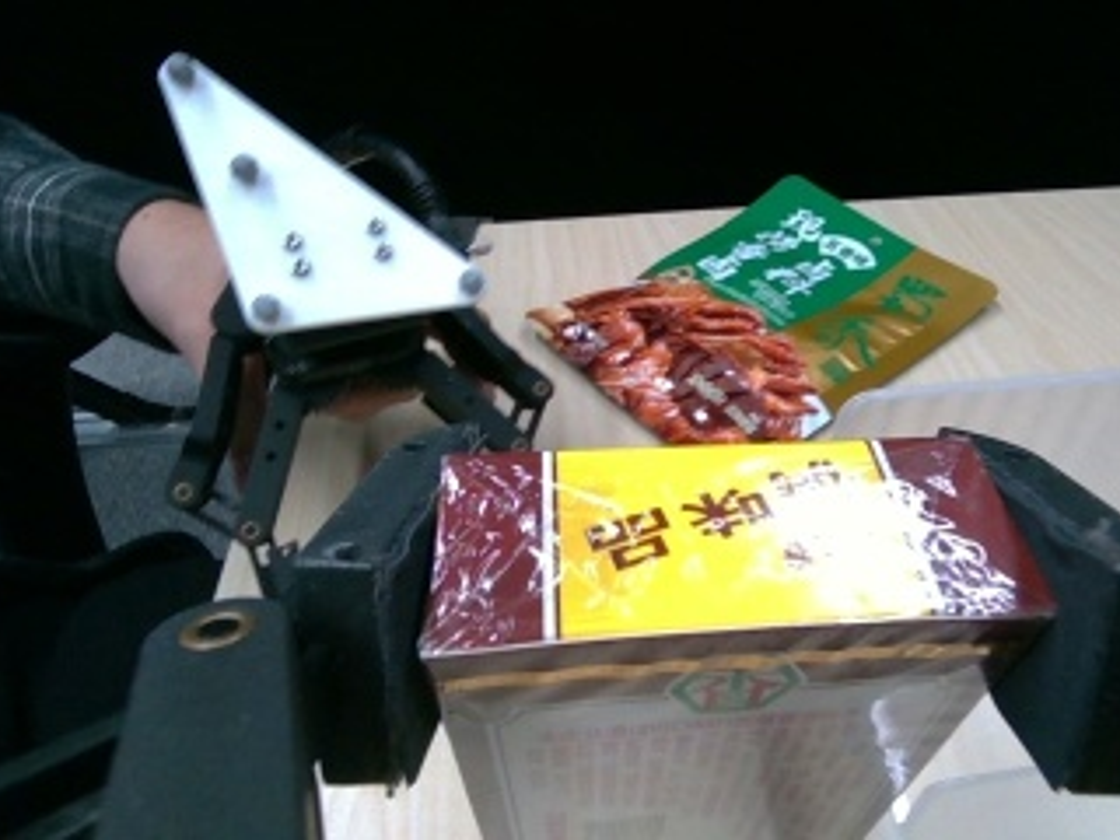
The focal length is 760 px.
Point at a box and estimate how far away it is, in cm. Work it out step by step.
Position in the image: (729, 621)
Edges: (421, 653), (1037, 632)
Apparent size = √((1037 − 421)² + (653 − 632)²) = 616 px
True size ≈ 5.9 cm
Depth = focal length × true size ÷ apparent size = 760 × 5.9 ÷ 616 = 7.3 cm
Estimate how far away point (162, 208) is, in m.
0.29
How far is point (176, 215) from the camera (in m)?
0.29
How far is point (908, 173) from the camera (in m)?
0.93
